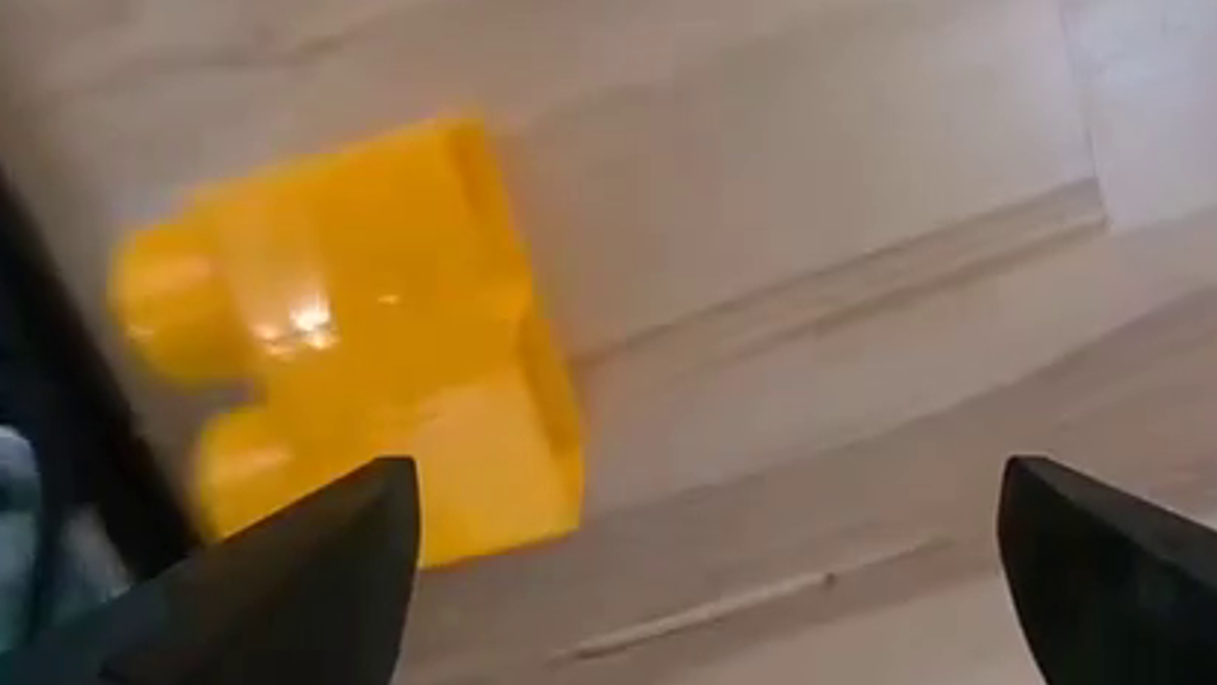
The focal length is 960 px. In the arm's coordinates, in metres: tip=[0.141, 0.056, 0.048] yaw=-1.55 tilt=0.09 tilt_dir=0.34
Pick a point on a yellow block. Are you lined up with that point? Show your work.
Yellow block: pixel (358, 332)
Where the gripper would land: (700, 354)
Offset right in the picture ~ -0.048 m
Offset up in the picture ~ 0.014 m
Picture right, in the arm's axes = (cos(yaw), sin(yaw)) = (cos(-1.55), sin(-1.55)) = (0.021, -1.000)
Picture up, in the arm's axes = (-sin(yaw), cos(yaw)) = (1.000, 0.021)
Move = offset right * picture right + offset up * picture up = -0.048 * (0.021, -1.000) + 0.014 * (1.000, 0.021) = (0.013, 0.048) m
Goal = tip + move = (0.141, 0.056) + (0.013, 0.048) = (0.154, 0.104) m
Length of the move = sqrt(0.013**2 + 0.048**2) = 0.050 m
Lined up (within 0.02 m)? 0.050 >= 0.02, so no
